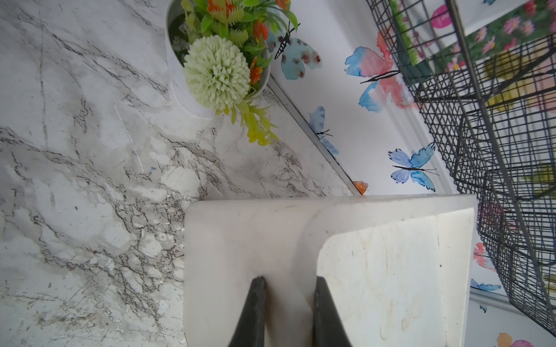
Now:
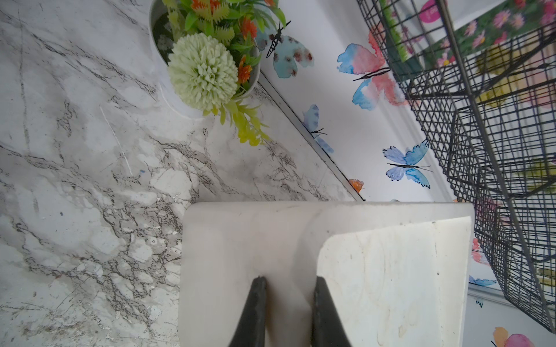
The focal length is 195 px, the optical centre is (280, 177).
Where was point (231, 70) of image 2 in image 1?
[244, 71]
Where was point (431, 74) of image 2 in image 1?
[440, 78]
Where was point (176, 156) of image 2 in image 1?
[186, 154]
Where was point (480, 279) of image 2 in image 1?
[484, 284]
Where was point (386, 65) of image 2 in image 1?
[394, 68]
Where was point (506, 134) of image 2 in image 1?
[513, 138]
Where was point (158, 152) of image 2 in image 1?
[169, 150]
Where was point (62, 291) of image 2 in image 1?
[75, 283]
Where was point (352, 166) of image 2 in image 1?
[357, 168]
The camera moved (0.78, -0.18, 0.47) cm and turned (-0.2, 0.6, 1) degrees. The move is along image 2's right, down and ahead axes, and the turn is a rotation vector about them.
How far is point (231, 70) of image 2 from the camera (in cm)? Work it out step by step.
In image 1: (244, 71)
Lens distortion: small, but non-square pixels can throw off triangulation
Depth ≈ 18.7 cm
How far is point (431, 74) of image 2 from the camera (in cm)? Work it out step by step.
In image 1: (440, 78)
Lens distortion: small, but non-square pixels can throw off triangulation
Depth ≈ 15.8 cm
